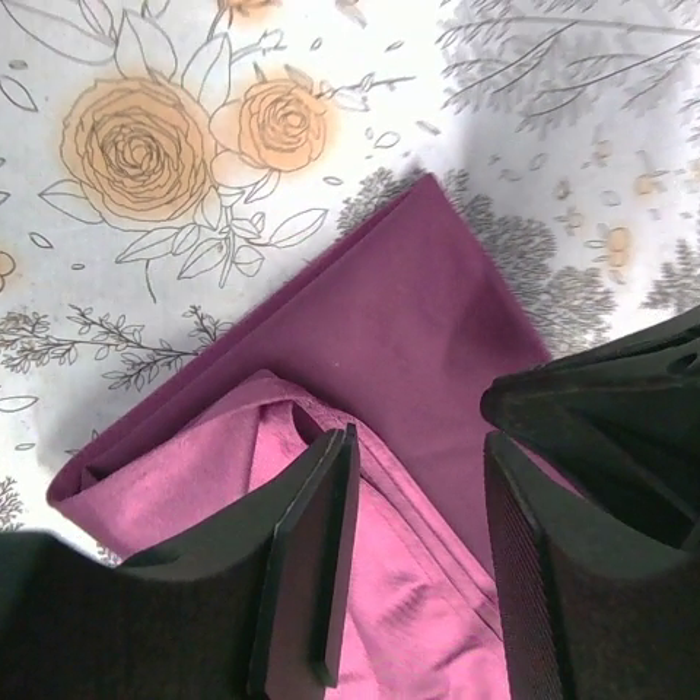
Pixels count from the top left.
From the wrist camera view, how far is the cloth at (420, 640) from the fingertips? I'd put it at 15.7 centimeters.
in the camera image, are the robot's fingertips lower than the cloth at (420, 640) No.
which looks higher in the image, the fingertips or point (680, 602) The fingertips are higher in the image.
